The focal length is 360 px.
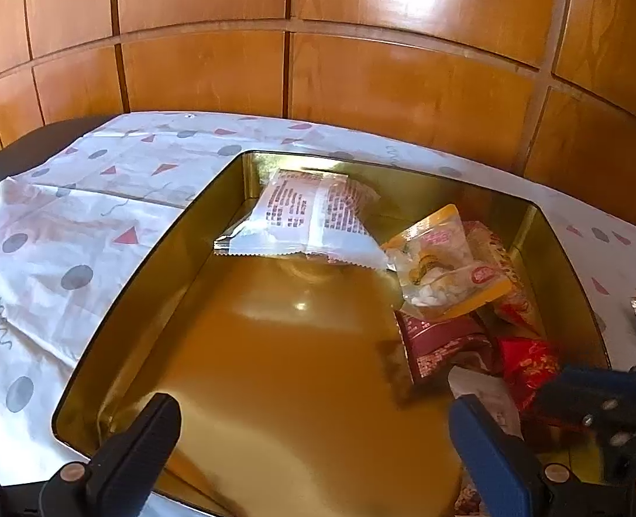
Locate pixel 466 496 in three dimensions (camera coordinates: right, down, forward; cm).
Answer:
(7.5, 11.5, 13.8)

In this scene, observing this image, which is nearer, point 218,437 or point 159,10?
point 218,437

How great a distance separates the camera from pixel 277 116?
0.575 meters

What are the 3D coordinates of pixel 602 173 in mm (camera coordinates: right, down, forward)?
(450, -148, 427)

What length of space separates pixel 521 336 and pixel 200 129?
1.594 feet

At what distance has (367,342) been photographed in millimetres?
222

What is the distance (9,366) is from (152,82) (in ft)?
1.993

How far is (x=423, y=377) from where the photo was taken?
0.185m

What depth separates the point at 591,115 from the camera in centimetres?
38.7

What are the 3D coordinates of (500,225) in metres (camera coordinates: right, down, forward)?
(0.167, -0.034, 0.299)

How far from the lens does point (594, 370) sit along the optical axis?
13.4 centimetres

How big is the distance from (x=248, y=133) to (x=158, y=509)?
1.483ft

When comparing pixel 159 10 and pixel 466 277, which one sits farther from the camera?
pixel 159 10

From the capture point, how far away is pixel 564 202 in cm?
41.9

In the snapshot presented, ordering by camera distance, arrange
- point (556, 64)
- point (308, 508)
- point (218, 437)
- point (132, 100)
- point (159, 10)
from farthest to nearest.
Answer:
1. point (132, 100)
2. point (159, 10)
3. point (556, 64)
4. point (218, 437)
5. point (308, 508)

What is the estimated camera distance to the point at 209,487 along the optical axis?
145 millimetres

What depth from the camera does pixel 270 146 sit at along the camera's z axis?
429mm

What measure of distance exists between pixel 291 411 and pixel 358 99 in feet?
1.554

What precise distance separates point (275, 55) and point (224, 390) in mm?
513

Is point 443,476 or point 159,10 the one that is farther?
point 159,10

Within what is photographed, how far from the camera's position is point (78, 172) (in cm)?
39.9

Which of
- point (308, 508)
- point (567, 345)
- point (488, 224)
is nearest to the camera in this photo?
point (308, 508)

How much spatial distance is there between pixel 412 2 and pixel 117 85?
597 mm
